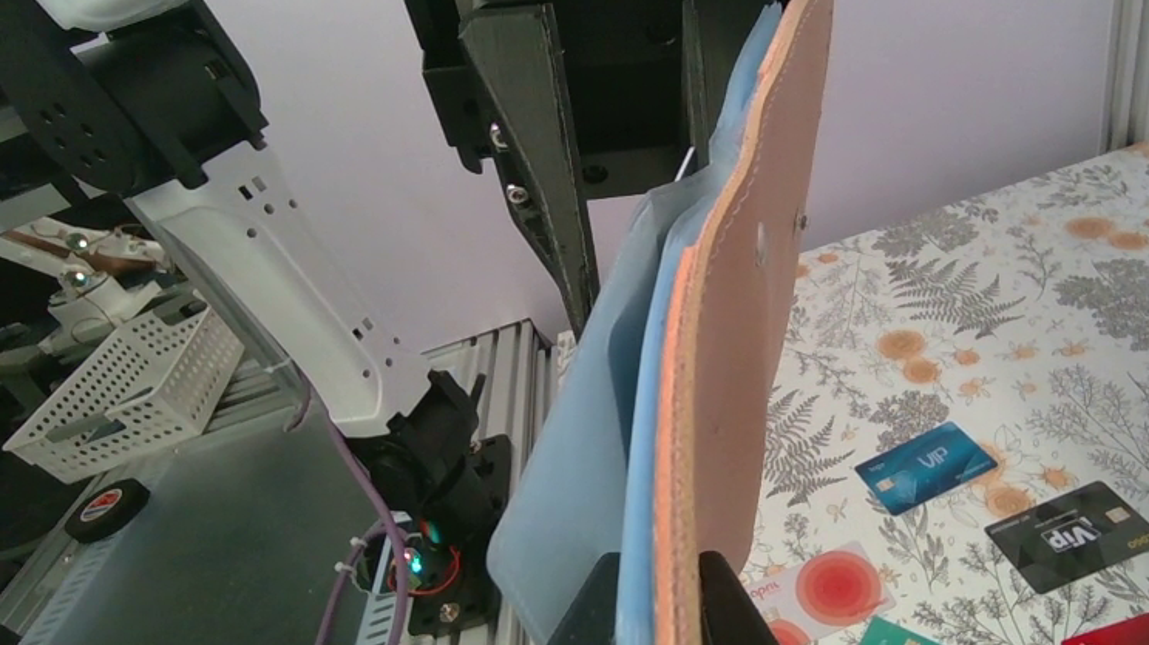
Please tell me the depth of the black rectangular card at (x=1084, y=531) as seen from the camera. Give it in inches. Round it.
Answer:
about 16 inches
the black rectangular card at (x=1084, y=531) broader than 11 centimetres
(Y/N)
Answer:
N
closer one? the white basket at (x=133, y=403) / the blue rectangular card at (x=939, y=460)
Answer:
the blue rectangular card
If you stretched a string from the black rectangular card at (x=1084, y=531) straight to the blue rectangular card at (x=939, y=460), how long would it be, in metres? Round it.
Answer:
about 0.10 metres
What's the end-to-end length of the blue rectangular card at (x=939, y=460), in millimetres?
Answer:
about 84 millimetres
